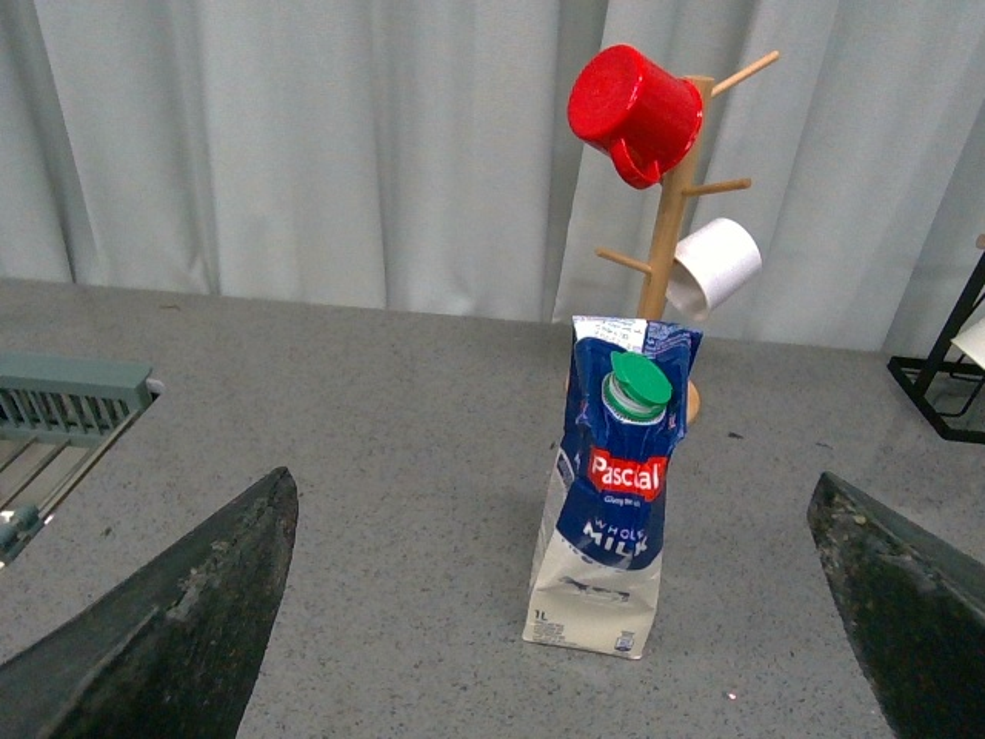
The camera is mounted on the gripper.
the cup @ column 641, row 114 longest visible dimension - 93 millimeters
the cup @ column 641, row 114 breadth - 66 millimeters
